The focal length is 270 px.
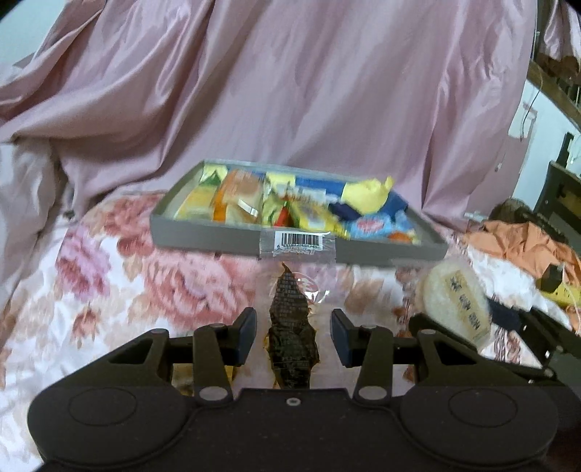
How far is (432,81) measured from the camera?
0.481 meters

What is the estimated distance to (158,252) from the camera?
280mm

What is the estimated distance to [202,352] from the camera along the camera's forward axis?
78 mm

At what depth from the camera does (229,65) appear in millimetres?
442

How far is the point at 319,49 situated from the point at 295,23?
0.085 meters

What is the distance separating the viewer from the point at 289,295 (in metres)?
0.151

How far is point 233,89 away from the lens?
0.470 meters

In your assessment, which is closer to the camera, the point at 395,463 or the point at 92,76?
the point at 395,463

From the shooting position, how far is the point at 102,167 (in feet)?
1.146

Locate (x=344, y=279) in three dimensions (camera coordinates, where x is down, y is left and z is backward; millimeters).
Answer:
(33, -57, -299)

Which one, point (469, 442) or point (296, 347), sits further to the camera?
point (296, 347)

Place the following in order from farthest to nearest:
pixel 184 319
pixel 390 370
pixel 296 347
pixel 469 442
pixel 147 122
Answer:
1. pixel 147 122
2. pixel 184 319
3. pixel 296 347
4. pixel 390 370
5. pixel 469 442

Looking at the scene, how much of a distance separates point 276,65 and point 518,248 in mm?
714

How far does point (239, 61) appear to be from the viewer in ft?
1.469

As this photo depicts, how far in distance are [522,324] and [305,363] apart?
0.178m

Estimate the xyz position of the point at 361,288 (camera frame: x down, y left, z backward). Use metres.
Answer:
(0.044, -0.077, -0.301)

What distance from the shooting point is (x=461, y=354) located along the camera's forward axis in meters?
0.073

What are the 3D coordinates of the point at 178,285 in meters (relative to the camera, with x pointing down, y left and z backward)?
(0.040, 0.130, -0.286)

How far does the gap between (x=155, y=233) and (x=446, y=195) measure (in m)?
0.672

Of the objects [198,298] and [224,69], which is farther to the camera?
[224,69]

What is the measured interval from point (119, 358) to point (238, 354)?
4.6cm

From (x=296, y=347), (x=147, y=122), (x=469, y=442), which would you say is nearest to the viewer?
(x=469, y=442)

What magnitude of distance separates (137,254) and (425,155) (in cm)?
67.0
